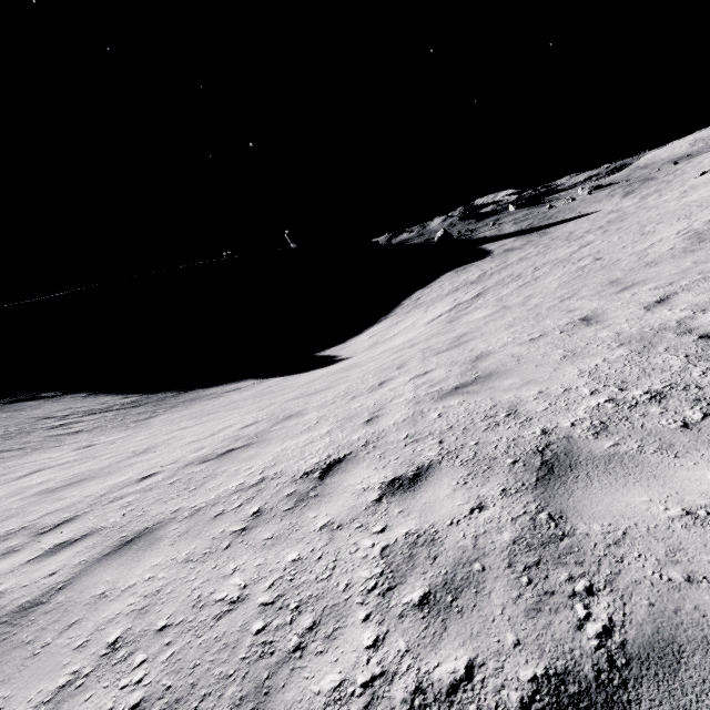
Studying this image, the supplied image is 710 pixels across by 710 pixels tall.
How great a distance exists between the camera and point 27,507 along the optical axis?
6430 mm

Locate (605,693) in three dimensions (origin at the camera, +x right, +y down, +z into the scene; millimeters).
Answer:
(885, 1199, 1256)

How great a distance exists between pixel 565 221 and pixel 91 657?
2507 inches

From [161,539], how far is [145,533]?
0.43 m

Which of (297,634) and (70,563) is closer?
(297,634)

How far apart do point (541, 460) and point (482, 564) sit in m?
1.12

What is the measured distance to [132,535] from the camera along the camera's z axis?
3.87m

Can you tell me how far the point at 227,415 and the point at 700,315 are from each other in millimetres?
11332

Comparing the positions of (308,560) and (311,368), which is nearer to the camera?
(308,560)

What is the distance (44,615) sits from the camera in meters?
2.85

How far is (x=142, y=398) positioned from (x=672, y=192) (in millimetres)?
50226

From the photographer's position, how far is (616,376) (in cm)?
380

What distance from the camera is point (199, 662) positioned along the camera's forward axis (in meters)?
1.94

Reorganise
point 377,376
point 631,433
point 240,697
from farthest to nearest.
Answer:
point 377,376
point 631,433
point 240,697

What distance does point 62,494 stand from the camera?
22.1 feet

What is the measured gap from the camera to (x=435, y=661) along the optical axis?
5.08 feet

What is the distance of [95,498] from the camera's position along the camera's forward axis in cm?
571

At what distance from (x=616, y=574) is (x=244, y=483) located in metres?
3.78

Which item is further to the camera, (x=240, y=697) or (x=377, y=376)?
(x=377, y=376)

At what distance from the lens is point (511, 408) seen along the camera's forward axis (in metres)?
3.86

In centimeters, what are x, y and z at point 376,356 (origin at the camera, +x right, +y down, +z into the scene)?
(93, 7, 1530)

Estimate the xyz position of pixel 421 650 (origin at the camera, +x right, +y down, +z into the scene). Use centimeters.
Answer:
(30, 135, 162)

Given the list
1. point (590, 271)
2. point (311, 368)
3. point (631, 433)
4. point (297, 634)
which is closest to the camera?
point (297, 634)
